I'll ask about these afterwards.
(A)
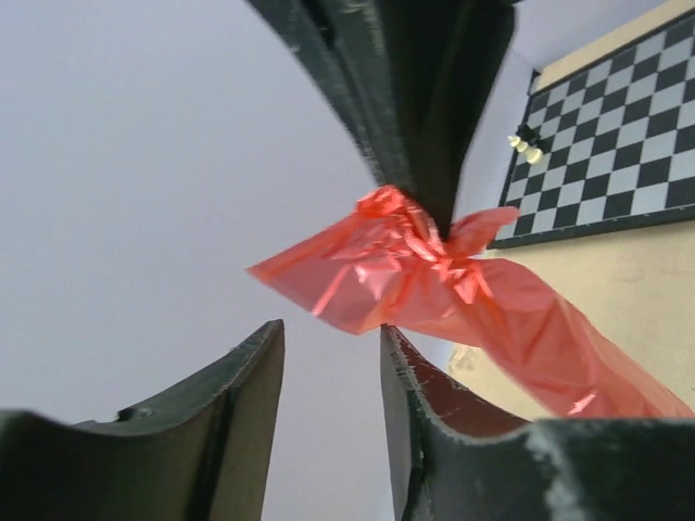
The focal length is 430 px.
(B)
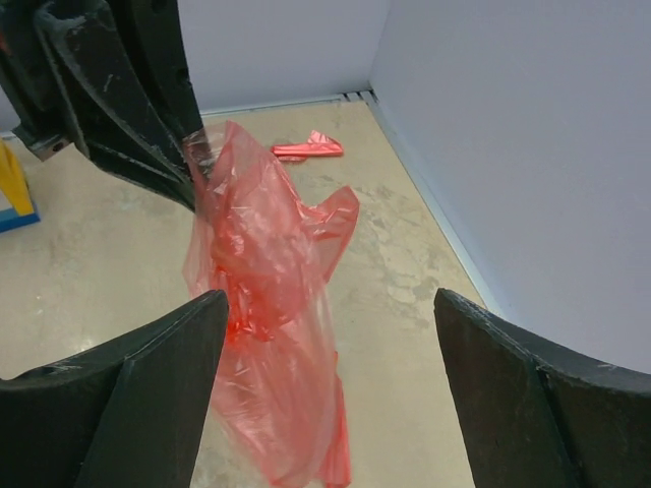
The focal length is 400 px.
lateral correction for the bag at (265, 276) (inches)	1.2 left
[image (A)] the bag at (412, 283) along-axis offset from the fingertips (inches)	0.5
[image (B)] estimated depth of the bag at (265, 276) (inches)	7.4
